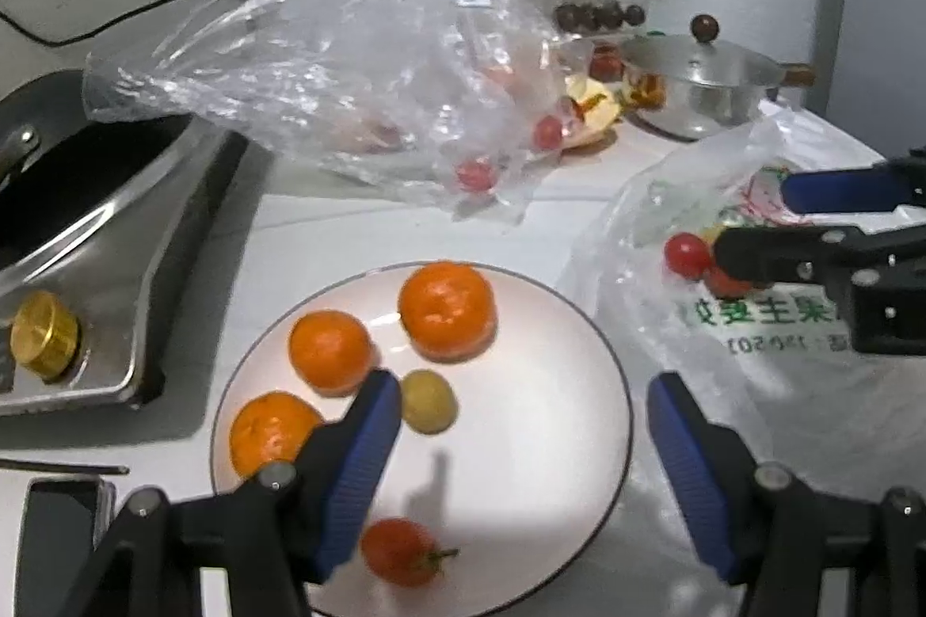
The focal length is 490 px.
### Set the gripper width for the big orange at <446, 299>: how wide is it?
roughly 4.3 centimetres

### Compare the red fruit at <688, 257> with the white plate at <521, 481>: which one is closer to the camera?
the white plate

